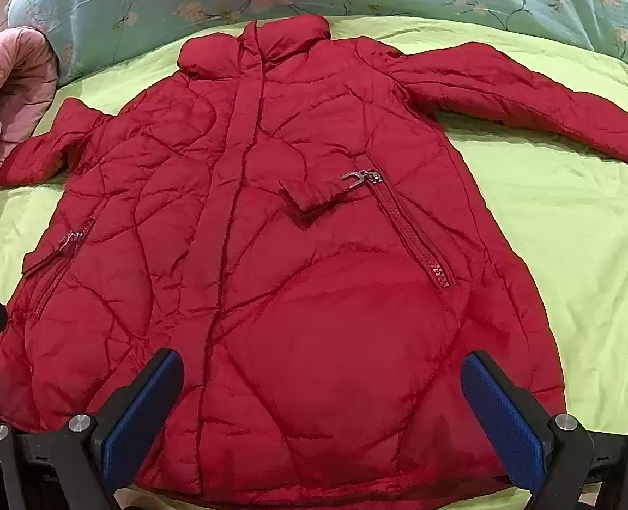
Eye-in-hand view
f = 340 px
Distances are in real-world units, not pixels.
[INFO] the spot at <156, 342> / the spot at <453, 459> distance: 218 mm
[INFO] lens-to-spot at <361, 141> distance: 319 mm
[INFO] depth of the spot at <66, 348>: 228 mm
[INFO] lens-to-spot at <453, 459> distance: 129 mm
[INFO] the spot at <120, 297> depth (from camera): 261 mm
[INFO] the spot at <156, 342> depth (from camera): 234 mm
